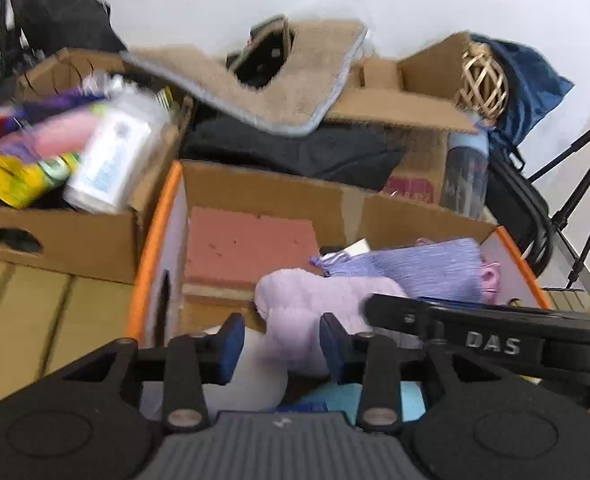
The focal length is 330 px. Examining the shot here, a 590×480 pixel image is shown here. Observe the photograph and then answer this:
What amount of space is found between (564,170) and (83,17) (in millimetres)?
1500

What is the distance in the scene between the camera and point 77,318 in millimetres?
187

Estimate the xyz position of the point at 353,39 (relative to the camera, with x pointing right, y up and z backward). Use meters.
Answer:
(0.088, 0.291, -0.417)

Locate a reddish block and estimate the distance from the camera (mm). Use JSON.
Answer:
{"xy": [247, 247], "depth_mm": 236}

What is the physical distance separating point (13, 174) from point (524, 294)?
17.46 inches

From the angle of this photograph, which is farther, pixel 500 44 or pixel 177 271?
pixel 500 44

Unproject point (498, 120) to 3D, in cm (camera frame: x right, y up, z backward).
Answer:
(47.6, 27.5, -63.3)

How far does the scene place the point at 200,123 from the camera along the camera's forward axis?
30.3 centimetres

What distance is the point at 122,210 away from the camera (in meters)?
0.18

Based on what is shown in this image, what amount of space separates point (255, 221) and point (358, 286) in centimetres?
10.2

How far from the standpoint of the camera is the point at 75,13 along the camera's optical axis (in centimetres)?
35.2

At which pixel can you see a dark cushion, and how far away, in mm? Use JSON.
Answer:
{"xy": [292, 153], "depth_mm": 285}

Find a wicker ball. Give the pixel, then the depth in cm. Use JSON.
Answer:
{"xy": [482, 85], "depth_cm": 58.8}

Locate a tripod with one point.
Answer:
(587, 179)

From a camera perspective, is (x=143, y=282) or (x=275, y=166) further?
(x=275, y=166)

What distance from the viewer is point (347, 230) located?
290 mm

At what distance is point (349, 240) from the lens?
0.30 metres

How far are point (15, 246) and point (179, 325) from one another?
5.42 inches

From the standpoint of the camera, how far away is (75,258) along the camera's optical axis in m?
0.19

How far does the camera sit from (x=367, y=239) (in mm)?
301

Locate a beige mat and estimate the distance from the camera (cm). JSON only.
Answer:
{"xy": [287, 90], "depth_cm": 34.7}

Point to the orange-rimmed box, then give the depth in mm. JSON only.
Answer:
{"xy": [155, 225], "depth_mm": 176}

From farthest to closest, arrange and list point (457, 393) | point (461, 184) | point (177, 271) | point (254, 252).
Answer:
point (461, 184), point (254, 252), point (177, 271), point (457, 393)
